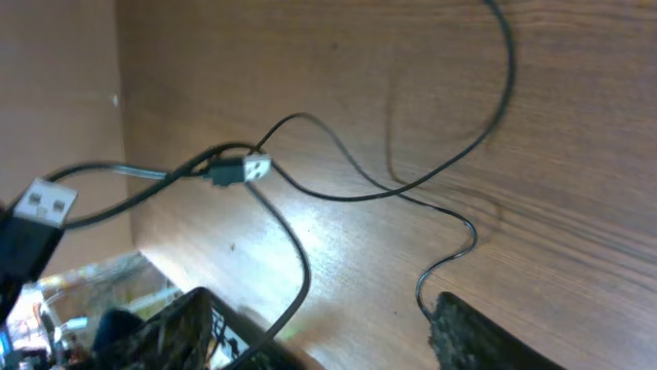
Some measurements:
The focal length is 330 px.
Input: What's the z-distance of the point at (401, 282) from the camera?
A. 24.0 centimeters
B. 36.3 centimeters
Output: B.
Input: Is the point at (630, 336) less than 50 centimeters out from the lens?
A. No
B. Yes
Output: B.
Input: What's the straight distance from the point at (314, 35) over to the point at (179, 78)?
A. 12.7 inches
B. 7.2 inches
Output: A.
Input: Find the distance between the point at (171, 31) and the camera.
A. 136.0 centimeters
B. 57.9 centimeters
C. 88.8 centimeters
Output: B.
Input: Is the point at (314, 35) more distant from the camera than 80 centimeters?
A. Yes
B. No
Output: B.
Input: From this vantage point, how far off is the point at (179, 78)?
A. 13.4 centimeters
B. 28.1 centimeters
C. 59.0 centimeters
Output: C.
